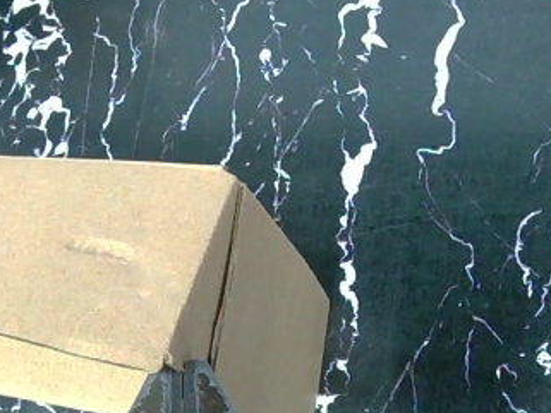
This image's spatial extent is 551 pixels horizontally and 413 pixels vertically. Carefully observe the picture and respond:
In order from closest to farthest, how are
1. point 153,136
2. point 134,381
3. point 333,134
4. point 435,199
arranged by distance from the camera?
1. point 134,381
2. point 435,199
3. point 333,134
4. point 153,136

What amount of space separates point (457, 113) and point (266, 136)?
3.74 inches

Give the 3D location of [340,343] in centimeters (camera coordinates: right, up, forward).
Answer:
(3.1, -6.7, 32.7)

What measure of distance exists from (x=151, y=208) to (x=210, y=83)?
0.787 ft

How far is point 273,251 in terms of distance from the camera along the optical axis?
0.195 meters

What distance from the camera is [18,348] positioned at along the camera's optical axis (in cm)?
13.2

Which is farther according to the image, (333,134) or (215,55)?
(215,55)

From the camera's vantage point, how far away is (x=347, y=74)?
0.367 meters

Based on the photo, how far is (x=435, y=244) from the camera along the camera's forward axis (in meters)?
0.331

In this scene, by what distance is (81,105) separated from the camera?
0.403m

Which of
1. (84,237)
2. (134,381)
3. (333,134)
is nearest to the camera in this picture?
(134,381)

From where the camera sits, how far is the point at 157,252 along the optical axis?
14.5cm

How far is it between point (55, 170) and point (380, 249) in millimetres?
200

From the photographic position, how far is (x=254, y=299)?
0.179m

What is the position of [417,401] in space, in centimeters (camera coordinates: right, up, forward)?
(6.5, -9.0, 31.1)

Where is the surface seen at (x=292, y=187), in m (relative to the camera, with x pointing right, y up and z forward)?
(0.008, 0.009, 0.356)

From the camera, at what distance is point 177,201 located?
0.519 ft

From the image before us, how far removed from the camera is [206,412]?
0.103m

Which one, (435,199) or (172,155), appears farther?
(172,155)

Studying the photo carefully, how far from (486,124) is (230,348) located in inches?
8.75

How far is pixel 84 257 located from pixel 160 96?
10.16 inches

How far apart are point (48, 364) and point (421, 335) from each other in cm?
22.0

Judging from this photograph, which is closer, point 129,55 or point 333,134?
point 333,134
